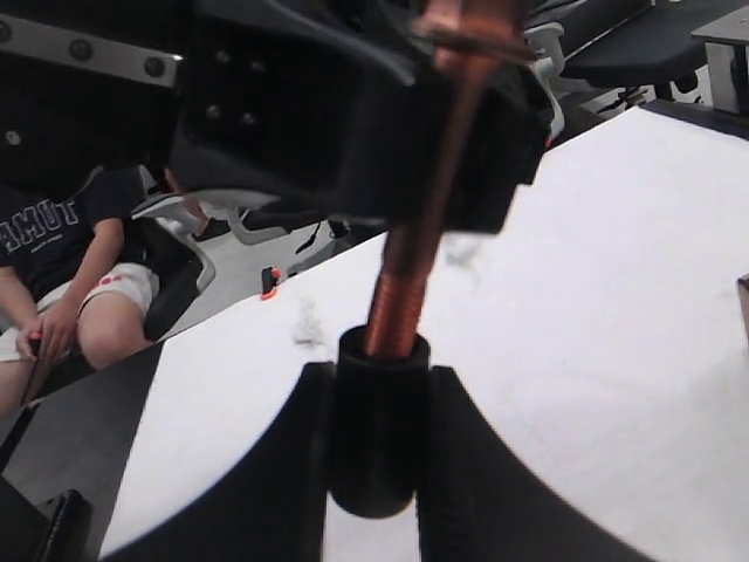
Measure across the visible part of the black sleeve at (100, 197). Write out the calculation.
Actual size ≈ 18.7 cm
Opposite edges: (76, 204), (142, 188)
Size in the image = √((142 - 76)² + (204 - 188)²) = 68 px
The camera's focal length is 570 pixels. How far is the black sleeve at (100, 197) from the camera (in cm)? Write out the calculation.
Depth = focal length × actual size / size in the image = 570 × 18.7 / 68 = 156.8 cm
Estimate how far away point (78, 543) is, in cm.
43.2
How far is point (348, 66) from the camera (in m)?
0.09
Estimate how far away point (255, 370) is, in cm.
53.4
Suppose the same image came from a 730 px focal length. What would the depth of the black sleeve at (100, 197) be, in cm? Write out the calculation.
Depth = focal length × actual size / size in the image = 730 × 18.7 / 68 = 200.8 cm
